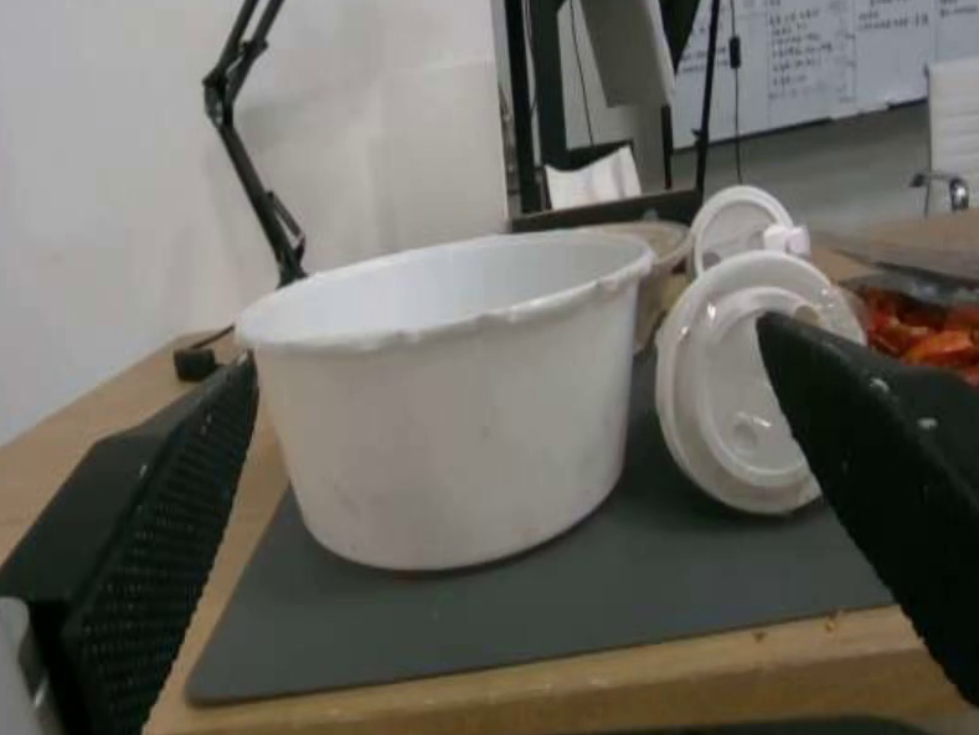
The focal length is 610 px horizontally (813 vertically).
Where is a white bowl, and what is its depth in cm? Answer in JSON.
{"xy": [447, 385], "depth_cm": 24.2}
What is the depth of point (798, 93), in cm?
254.0
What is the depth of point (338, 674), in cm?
22.3
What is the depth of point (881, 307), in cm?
41.5
